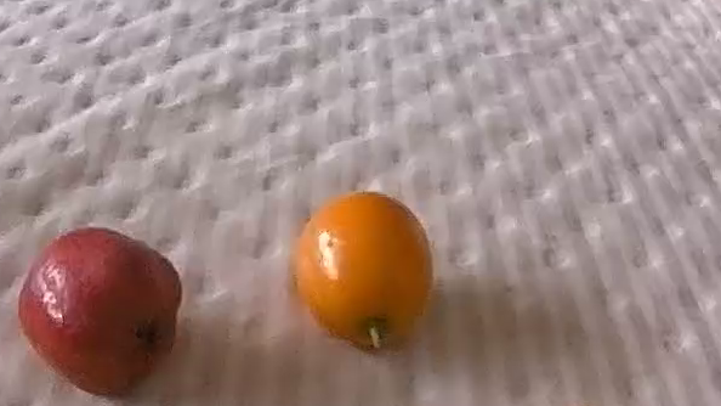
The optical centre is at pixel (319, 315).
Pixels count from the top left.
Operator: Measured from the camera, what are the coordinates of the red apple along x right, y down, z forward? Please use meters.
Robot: -0.042, 0.010, 0.181
